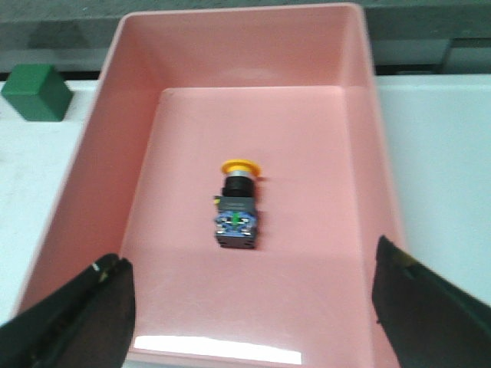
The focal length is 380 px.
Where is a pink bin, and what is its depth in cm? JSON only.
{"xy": [268, 86], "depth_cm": 44.8}
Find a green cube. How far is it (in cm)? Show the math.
Position in the image: (34, 88)
Endpoints: (37, 64), (37, 120)
Apparent size = 120 - 64 = 56 px
True size: about 6.5 cm
Depth = focal length * true size / apparent size = 380 * 6.5 / 56 = 44.1 cm
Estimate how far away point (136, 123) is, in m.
0.39
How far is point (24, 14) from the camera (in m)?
0.43
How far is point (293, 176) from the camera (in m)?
0.38
